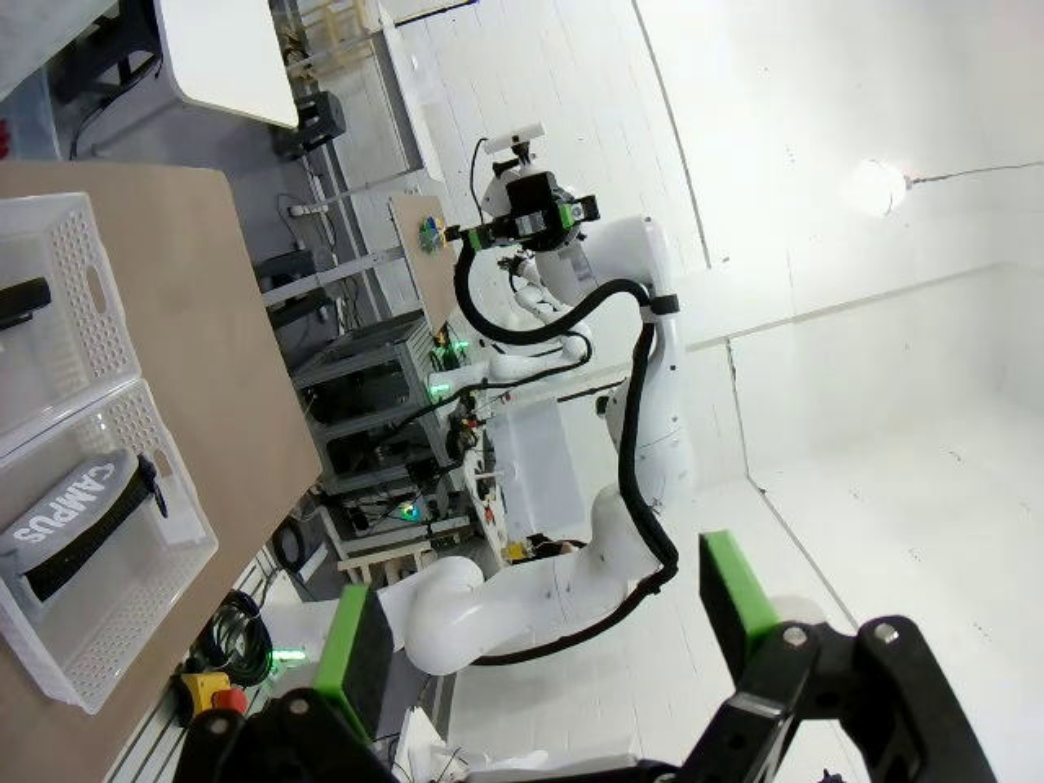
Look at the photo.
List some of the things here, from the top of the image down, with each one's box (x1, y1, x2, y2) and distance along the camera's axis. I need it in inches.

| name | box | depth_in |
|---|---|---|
| black object | [52, 0, 161, 104] | 47.9 |
| white table | [91, 0, 299, 152] | 37.2 |
| white table | [313, 3, 444, 206] | 108.5 |
| black object | [274, 91, 346, 158] | 113.6 |
| white plastic basket | [0, 192, 140, 457] | 20.3 |
| black object | [253, 248, 316, 287] | 94.2 |
| black object | [268, 289, 333, 330] | 99.2 |
| gray metal rack | [292, 312, 452, 494] | 94.0 |
| white plastic basket | [0, 380, 217, 714] | 17.5 |
| gray campus pouch | [0, 449, 166, 622] | 14.0 |
| black object | [24, 455, 168, 602] | 13.7 |
| black object | [271, 517, 308, 574] | 93.5 |
| black object | [192, 591, 272, 687] | 32.5 |
| black object | [175, 617, 995, 783] | 3.3 |

